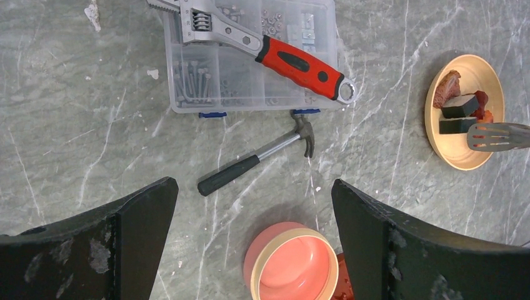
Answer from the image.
Input: Is the red-handled wrench at (207, 26) sitting left or right of the fingertips?
Output: For the red-handled wrench at (207, 26), it's left.
Input: gripper to the hammer at (217, 180): go left or go right?
Output: Hmm, left.
Input: How far forward must the end effector still travel before its fingertips come level with the hammer at (217, 180)?
Output: 3.7 inches forward.
